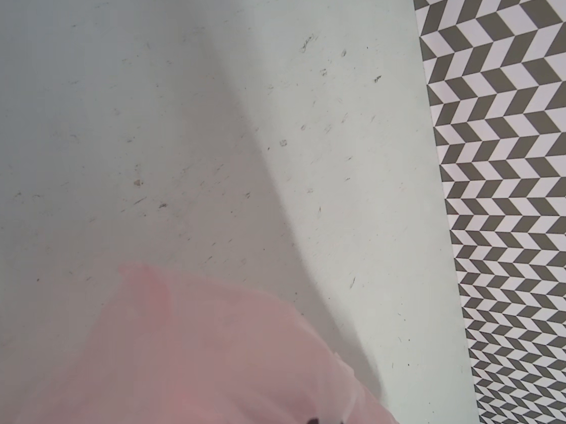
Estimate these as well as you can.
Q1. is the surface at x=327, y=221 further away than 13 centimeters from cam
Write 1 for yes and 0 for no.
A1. 1

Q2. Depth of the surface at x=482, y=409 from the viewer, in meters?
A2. about 0.626 meters

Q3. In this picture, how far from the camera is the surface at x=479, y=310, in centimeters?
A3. about 51.6 centimeters

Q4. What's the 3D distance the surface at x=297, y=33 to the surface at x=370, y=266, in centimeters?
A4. about 19.5 centimeters

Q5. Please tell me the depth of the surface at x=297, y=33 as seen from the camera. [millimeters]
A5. about 242 millimeters

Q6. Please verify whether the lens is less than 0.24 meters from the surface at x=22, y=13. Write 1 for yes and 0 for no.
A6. 1

